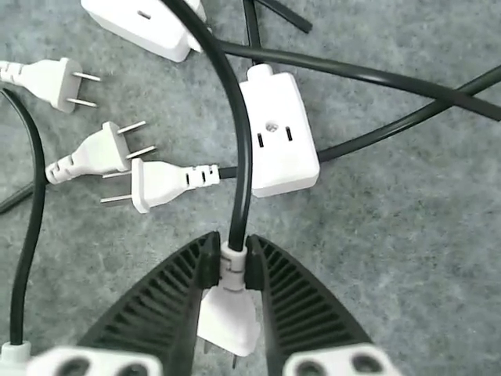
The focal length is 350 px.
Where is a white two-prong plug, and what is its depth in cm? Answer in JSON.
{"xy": [103, 154], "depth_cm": 16.1}
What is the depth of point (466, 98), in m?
0.15
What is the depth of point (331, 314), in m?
0.09
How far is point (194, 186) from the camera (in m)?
0.16
